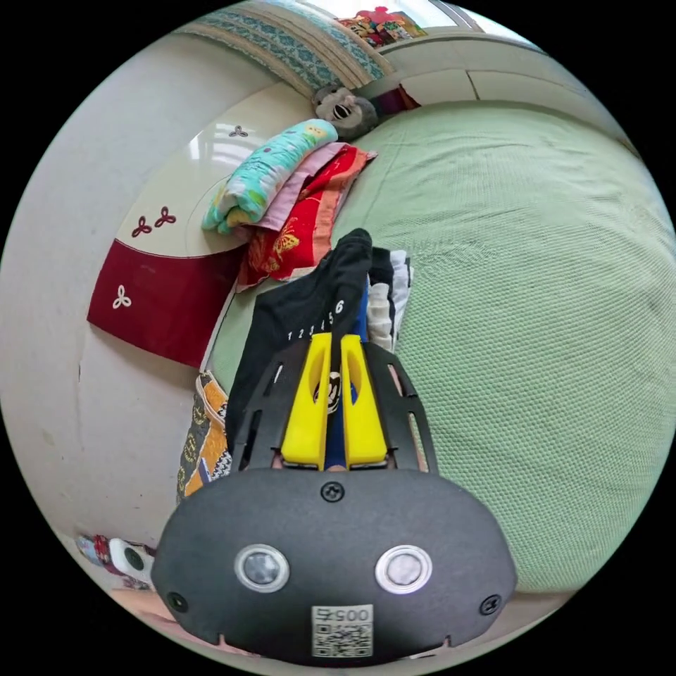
Operator: which is nearer, the spot at [239, 251] or the spot at [291, 446]
Format: JSON
Robot: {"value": "spot at [291, 446]"}
Operator: Along the optical axis, what's the offset from the spot at [248, 193] to the spot at [302, 182] (cm)? Roughly is fine. Format: JSON
Robot: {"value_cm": 8}
Operator: How much distance separates the camera from the spot at [243, 254] (cm)? Roughly is fine. Format: JSON
Robot: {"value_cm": 66}
Operator: Based on this photo, what's the distance between the spot at [243, 254] and the spot at [291, 446] (cm)? Roughly is fine. Format: JSON
Robot: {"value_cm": 78}
Operator: Tell me if the spot at [371, 322] is nearer to the camera than 10 centimetres. Format: JSON
Robot: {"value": false}
Operator: Compute the depth of the spot at [494, 417] in camera coordinates. Answer in cm. Roughly is fine. Format: JSON
Robot: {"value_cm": 18}
Operator: If I drew a straight line from the spot at [302, 182] to the spot at [494, 417], how long would it be (cm)? Roughly is fine. Format: JSON
Robot: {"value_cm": 68}
